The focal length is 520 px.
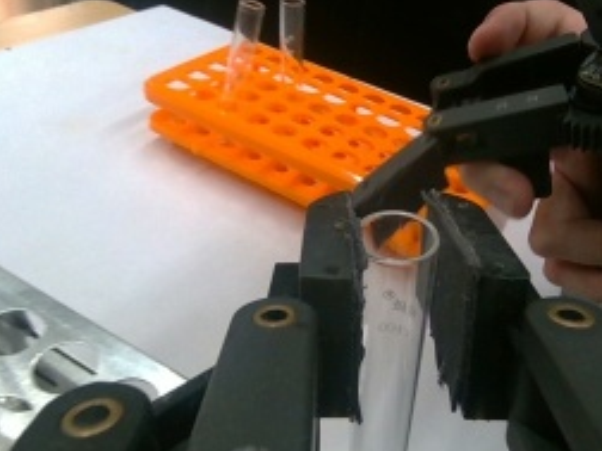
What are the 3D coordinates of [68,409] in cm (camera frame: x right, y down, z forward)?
(-2.7, 2.2, 6.3)

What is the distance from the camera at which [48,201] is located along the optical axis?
33.0cm

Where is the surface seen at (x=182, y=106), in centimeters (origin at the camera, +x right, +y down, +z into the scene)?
(-7.8, -8.0, 35.2)

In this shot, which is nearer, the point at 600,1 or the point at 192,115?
the point at 600,1

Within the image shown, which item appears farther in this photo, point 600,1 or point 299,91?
point 299,91

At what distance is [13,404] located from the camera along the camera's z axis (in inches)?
5.95

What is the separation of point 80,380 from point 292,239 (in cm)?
18.6

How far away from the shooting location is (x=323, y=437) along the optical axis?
21.6cm

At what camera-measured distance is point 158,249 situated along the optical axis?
0.310 m

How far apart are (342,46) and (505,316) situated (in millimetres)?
1165

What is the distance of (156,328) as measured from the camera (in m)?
0.267

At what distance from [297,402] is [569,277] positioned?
18.8 cm

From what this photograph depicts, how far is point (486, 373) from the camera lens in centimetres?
8.0

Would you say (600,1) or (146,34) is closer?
(600,1)

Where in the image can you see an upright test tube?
[392,337]

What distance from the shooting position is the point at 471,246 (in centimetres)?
8.3

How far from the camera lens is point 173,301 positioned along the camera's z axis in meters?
0.282

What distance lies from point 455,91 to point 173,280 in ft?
0.599
